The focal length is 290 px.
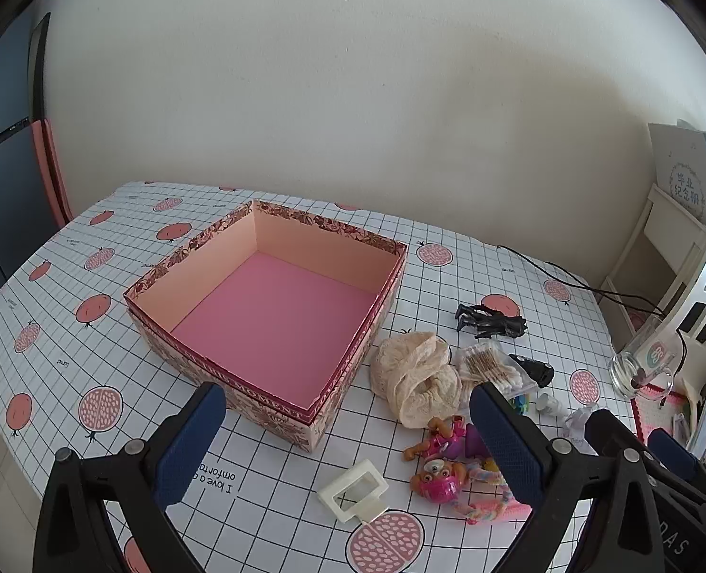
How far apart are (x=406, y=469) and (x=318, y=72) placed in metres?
0.663

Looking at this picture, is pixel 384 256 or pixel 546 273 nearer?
pixel 384 256

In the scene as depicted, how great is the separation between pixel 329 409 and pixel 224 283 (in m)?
0.253

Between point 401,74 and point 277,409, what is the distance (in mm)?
574

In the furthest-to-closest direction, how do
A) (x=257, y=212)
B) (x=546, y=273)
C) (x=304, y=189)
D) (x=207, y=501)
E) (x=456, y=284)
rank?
(x=304, y=189)
(x=546, y=273)
(x=456, y=284)
(x=257, y=212)
(x=207, y=501)

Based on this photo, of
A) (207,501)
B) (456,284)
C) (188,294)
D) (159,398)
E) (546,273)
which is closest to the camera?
(207,501)

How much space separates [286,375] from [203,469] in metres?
0.133

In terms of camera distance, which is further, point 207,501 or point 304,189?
point 304,189

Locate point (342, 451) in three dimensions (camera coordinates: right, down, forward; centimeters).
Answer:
(-0.9, 15.2, 23.9)

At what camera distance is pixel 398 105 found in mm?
486

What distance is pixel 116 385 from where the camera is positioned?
0.242 metres

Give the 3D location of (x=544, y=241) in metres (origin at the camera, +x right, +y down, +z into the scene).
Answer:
(0.439, -0.109, 0.561)

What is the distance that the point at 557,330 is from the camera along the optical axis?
387 millimetres

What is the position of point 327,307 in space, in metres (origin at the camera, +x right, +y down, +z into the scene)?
(-0.033, 0.026, 0.372)

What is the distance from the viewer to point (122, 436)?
0.661 ft

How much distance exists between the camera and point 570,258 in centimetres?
55.9

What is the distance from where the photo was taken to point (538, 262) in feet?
1.728

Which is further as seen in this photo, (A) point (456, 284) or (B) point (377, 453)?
(A) point (456, 284)

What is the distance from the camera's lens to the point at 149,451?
5.7 centimetres

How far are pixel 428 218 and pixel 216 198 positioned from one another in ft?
1.561

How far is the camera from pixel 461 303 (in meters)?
0.408

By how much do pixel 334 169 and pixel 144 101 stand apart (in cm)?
64.1

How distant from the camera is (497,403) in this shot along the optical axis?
8.6 cm
